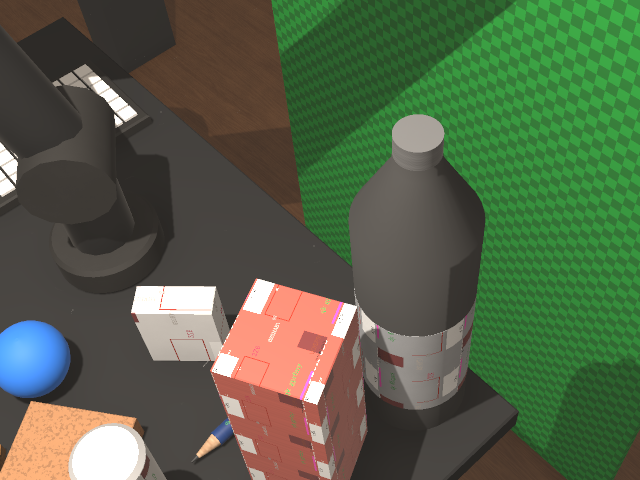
Query: In this picture, how far from the camera is the box located at (180, 322) (millimetres)?
Result: about 720 millimeters
Query: In this picture, how far from the camera is the point at (625, 426) (millimetres)?
Result: about 1263 millimeters
Query: In this picture, how far from the camera is the point at (279, 436) (millimetres)?
Result: about 592 millimeters
Query: In this picture, how far from the camera is the point at (567, 85) (millimetres)?
Result: about 931 millimeters
